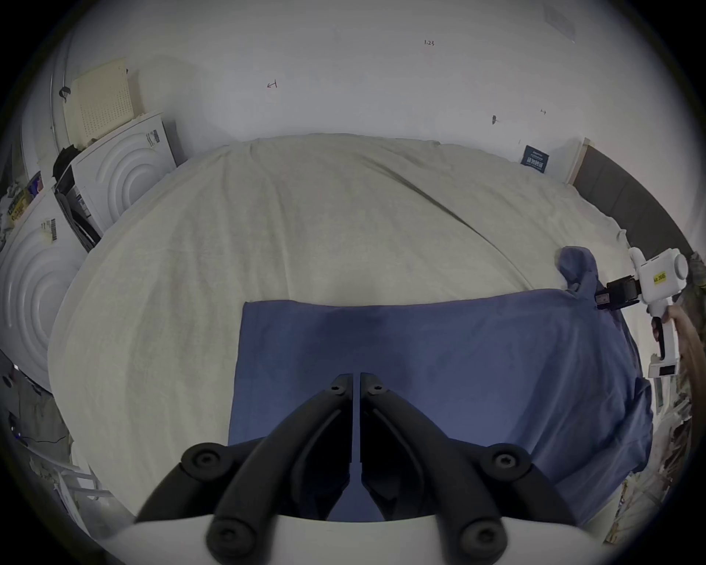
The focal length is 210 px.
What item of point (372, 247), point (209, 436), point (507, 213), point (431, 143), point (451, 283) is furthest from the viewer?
point (431, 143)

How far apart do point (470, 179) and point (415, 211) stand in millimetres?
265

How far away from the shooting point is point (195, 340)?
179 millimetres

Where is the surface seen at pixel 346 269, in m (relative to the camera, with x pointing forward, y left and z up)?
(0.238, 0.007, 0.016)

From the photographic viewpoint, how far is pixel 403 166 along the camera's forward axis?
1.440ft

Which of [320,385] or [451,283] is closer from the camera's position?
[320,385]

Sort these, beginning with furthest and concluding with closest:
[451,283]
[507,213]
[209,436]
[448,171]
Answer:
[448,171]
[507,213]
[451,283]
[209,436]

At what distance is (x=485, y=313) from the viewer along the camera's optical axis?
204mm

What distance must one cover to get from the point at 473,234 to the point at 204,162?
0.902 m

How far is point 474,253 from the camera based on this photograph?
0.258 metres

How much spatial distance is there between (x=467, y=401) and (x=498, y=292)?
5.57 inches

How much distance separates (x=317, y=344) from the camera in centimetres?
18.3

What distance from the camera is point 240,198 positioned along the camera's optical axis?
0.348 m

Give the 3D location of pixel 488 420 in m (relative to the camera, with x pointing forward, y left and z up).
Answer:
(0.137, -0.122, -0.125)

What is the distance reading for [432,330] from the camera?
19.3 centimetres

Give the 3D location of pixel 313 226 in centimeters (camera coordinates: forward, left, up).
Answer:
(28.5, 5.6, 7.9)

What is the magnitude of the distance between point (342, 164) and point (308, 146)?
235 mm

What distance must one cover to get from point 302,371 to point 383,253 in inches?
6.42

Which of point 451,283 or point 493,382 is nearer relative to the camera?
point 493,382

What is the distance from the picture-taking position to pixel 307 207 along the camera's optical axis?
31.8 centimetres

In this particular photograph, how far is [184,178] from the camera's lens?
1.623 feet

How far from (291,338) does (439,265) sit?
0.617 ft

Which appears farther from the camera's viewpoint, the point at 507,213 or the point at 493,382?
the point at 507,213
